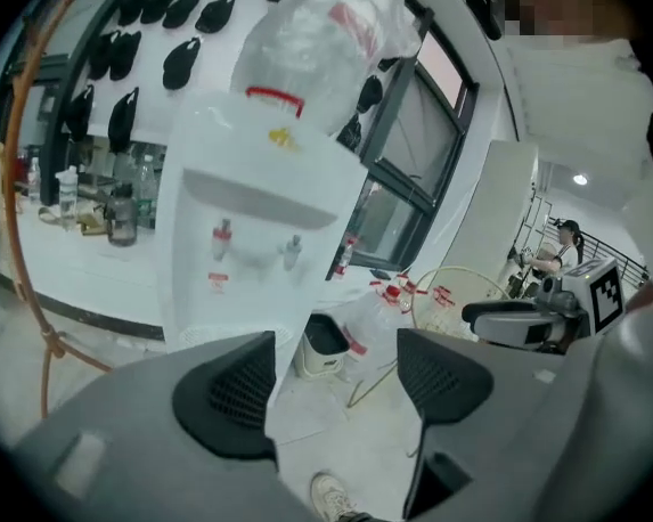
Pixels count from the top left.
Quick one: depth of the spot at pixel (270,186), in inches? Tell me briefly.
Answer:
Seen from the camera, the spot at pixel (270,186) lies at a depth of 8.5 in.
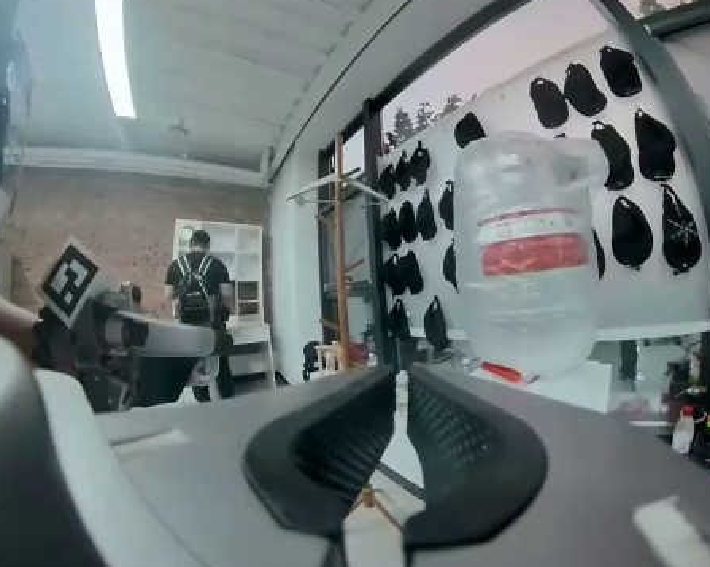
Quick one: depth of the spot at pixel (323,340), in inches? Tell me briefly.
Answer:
Seen from the camera, the spot at pixel (323,340) lies at a depth of 93.2 in.
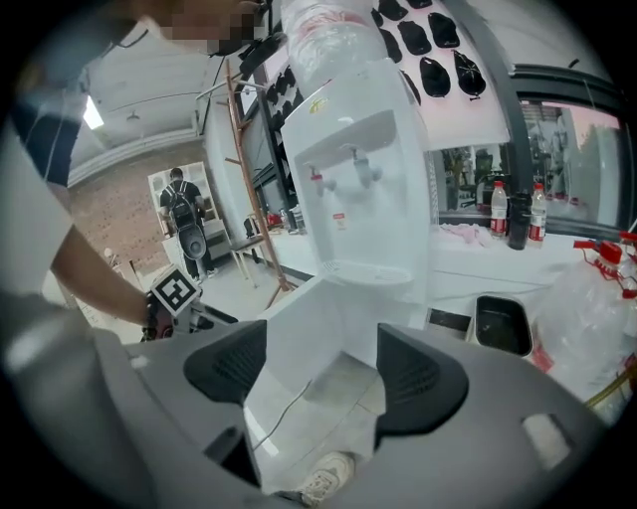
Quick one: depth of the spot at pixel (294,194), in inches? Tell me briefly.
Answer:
Seen from the camera, the spot at pixel (294,194) lies at a depth of 56.5 in.
